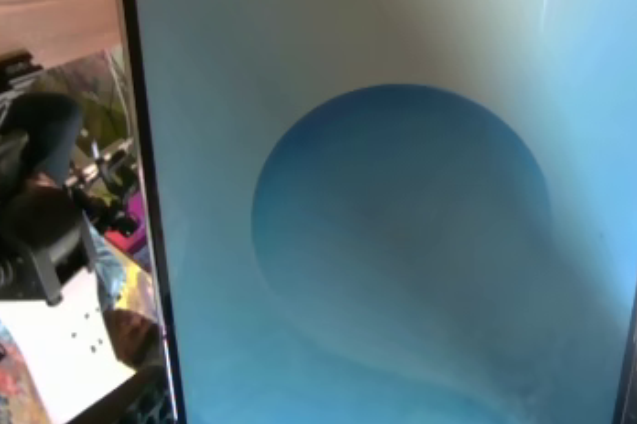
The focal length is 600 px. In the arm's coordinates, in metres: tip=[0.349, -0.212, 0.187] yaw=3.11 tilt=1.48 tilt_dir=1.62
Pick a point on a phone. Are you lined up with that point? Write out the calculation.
Phone: pixel (410, 19)
Spot straight below the gripper: (217, 220)
Gap right in the picture ≈ 0.039 m
Gap up in the picture ≈ 0.005 m
Picture right, in the arm's axes = (cos(yaw), sin(yaw)) = (cos(3.11), sin(3.11)) = (-1.000, 0.032)
Picture up, in the arm's axes = (-sin(yaw), cos(yaw)) = (-0.032, -1.000)
Move = gap right × picture right + gap up × picture up = 0.039 × (-1.000, 0.032) + 0.005 × (-0.032, -1.000) = (-0.039, -0.004) m
New position = tip + move = (0.349, -0.212) + (-0.039, -0.004) = (0.310, -0.216) m
Length of the move = √((-0.039)² + (-0.004)²) = 0.039 m
Lined up (within 0.02 m)? 0.039 ≥ 0.02, so no
